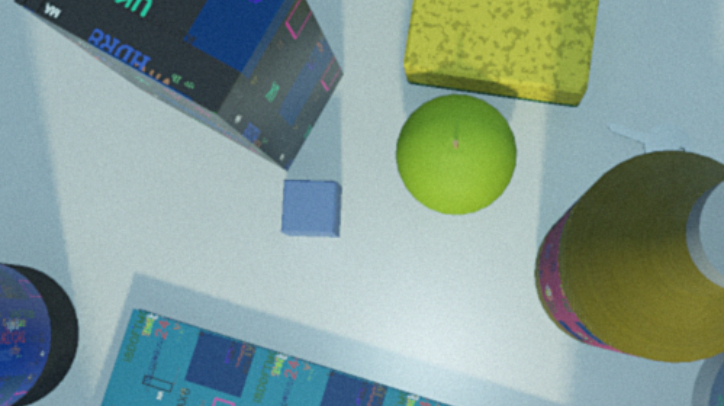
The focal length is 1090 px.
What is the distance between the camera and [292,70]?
48.8 centimetres

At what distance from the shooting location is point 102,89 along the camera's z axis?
0.602 metres

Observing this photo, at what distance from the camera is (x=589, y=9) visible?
54.1 cm

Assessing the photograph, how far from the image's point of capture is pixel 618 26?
22.80 inches

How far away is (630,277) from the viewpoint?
0.348 m

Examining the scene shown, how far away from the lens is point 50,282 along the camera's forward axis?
58.3cm

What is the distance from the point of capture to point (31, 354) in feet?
1.732

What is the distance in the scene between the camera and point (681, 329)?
353 millimetres
